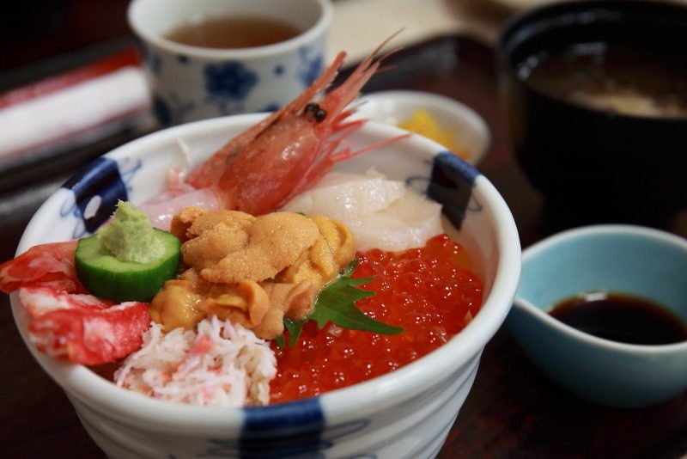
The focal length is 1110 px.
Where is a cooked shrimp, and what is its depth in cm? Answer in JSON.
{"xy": [277, 150], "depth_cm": 32.8}
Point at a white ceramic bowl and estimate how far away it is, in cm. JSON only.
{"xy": [440, 113], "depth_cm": 46.0}
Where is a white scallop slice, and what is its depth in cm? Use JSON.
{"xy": [373, 210], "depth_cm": 31.9}
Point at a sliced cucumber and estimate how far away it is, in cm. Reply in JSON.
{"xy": [125, 272], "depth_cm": 27.4}
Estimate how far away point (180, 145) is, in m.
0.329
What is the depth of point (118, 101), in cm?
47.1
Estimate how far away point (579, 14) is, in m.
0.453
